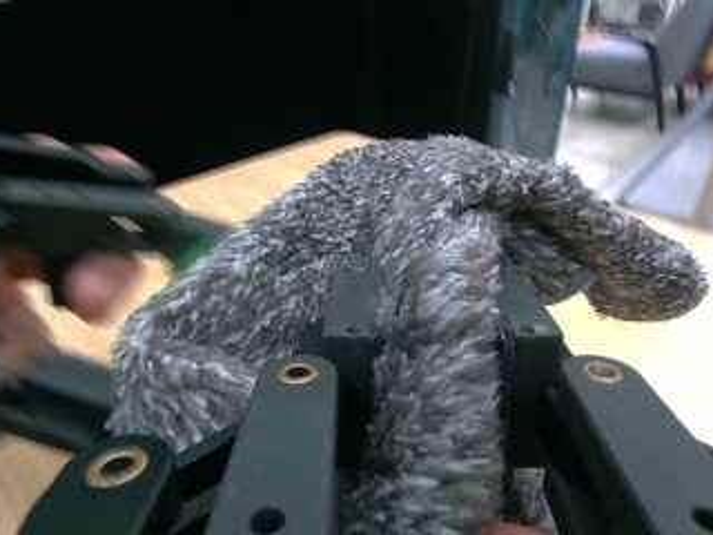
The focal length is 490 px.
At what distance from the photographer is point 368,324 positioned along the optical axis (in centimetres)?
7.6

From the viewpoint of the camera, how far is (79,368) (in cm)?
10.8

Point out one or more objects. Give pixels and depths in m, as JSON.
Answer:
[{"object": "fuzzy grey cloth", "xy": [435, 293], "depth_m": 0.077}]

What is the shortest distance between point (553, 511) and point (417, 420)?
0.023 metres

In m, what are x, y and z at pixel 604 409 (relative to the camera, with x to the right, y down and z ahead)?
(0.032, 0.019, 0.061)

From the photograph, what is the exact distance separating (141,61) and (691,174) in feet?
7.373

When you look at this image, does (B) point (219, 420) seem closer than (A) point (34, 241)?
Yes

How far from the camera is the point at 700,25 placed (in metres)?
2.699

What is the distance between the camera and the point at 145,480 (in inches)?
2.13

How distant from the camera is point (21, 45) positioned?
0.860m

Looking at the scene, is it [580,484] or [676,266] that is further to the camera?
[676,266]

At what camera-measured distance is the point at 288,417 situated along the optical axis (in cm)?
6.0

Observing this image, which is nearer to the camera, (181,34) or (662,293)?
(662,293)

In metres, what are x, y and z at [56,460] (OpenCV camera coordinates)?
(-0.148, 0.096, 0.246)

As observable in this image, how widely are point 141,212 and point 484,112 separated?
1.409m

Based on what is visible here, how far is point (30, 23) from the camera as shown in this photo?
0.857 meters

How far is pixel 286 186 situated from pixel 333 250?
442 millimetres

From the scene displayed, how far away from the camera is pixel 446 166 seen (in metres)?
0.094
